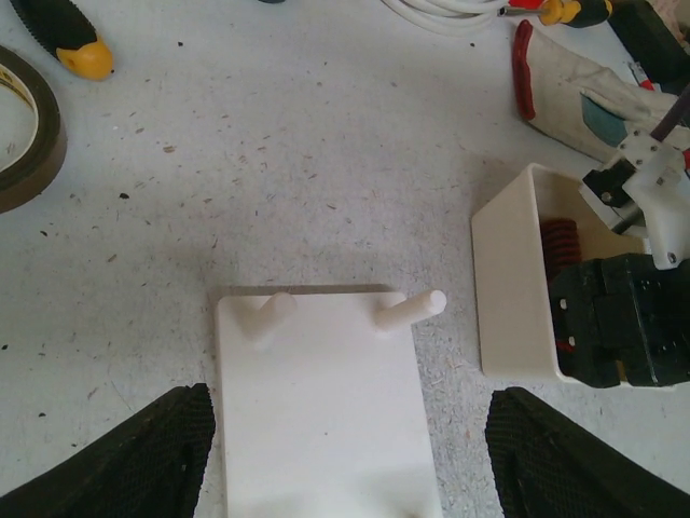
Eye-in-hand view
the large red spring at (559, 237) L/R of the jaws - Right
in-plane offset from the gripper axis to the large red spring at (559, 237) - Right by 15.9 centimetres / down by 5.1 centimetres
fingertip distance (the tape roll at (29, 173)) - 21.2 centimetres
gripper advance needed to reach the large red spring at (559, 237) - 23.4 centimetres
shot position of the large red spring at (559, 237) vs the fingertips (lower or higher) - Higher
